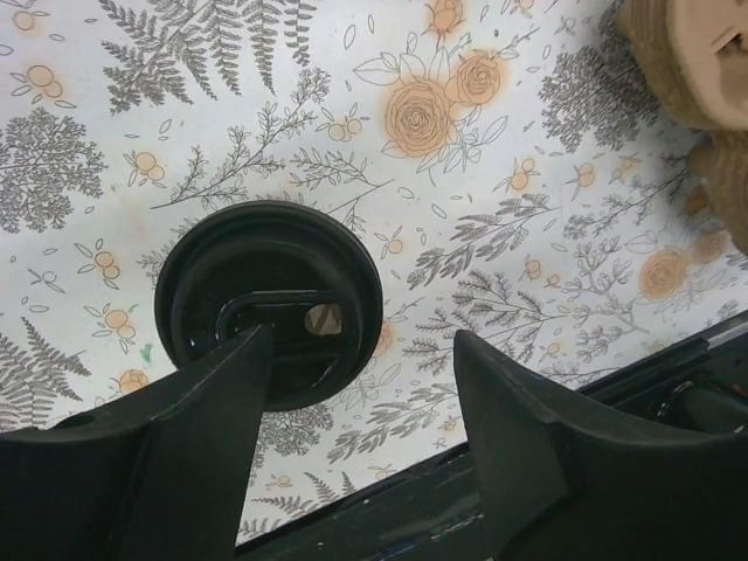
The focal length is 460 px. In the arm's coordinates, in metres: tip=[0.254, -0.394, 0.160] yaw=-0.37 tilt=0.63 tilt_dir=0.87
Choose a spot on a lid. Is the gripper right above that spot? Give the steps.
Lid: at (278, 265)
Where the gripper would land: (347, 316)
Error right in the picture ≈ -0.023 m
Error up in the picture ≈ 0.019 m
Picture right, in the arm's axes = (cos(yaw), sin(yaw)) = (cos(-0.37), sin(-0.37)) = (0.932, -0.362)
Picture up, in the arm's axes = (-sin(yaw), cos(yaw)) = (0.362, 0.932)
Move = error right × picture right + error up × picture up = -0.023 × (0.932, -0.362) + 0.019 × (0.362, 0.932) = (-0.015, 0.026) m
Target = tip + move = (0.254, -0.394) + (-0.015, 0.026) = (0.239, -0.368) m
Distance to move = √((-0.015)² + 0.026²) = 0.030 m
Lined up (within 0.02 m)? 0.030 ≥ 0.02, so no
